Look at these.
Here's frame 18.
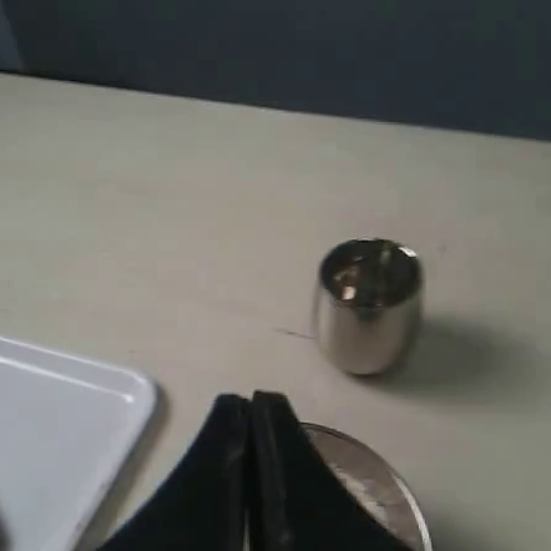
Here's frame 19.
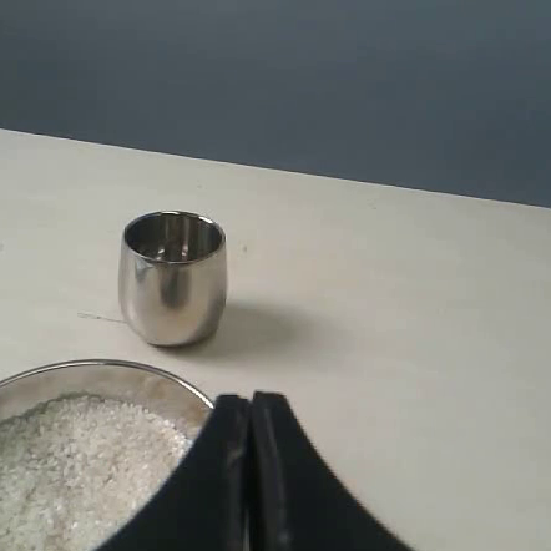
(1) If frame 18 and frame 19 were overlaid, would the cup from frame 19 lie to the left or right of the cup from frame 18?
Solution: left
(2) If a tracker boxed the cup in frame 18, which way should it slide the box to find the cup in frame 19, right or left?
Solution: left
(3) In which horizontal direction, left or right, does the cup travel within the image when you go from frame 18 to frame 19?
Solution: left
